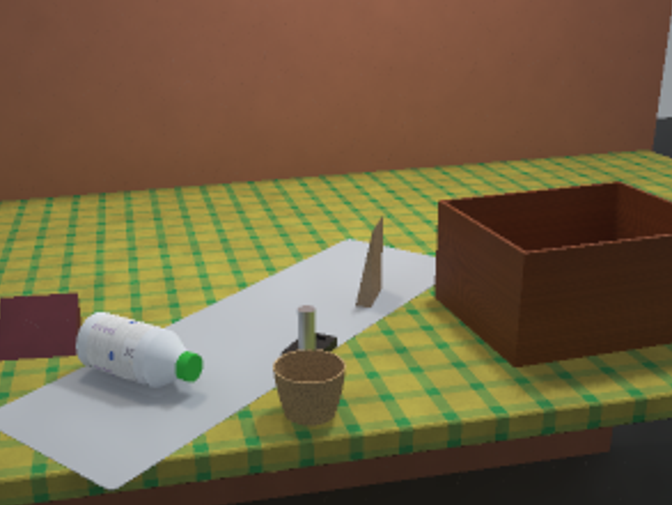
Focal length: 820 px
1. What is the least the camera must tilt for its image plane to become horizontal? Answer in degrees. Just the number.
70
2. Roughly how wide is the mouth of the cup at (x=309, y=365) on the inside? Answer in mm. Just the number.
67
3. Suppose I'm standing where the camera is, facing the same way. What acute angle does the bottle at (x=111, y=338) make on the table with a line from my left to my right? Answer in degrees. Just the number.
29
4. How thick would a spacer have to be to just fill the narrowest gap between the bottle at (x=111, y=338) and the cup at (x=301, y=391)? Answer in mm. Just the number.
85
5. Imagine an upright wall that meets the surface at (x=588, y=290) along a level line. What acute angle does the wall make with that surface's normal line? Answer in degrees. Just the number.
90
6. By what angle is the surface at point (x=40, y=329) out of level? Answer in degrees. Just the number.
41
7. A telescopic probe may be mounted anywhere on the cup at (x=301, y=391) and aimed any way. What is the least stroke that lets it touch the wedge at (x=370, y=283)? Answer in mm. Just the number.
230
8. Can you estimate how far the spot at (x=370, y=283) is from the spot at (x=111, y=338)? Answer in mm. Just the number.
344
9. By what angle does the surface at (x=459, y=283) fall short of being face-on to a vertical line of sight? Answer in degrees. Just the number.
90
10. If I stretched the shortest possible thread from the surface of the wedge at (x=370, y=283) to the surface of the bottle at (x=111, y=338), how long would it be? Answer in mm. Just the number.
266
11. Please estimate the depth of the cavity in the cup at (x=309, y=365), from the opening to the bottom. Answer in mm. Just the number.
47
